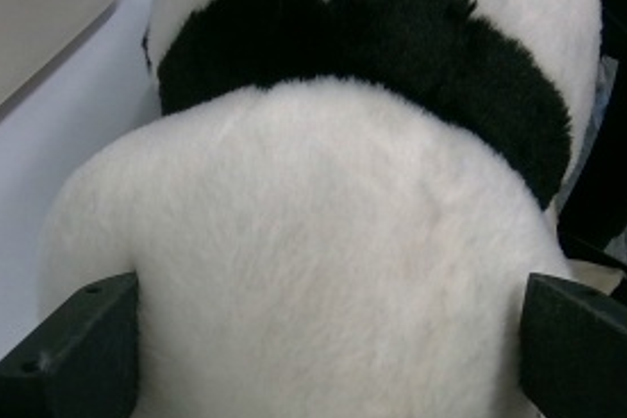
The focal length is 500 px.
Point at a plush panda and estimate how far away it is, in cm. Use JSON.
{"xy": [316, 210], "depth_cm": 8.8}
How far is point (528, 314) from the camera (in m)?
0.091
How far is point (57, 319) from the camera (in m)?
0.073
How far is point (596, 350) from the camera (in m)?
0.073
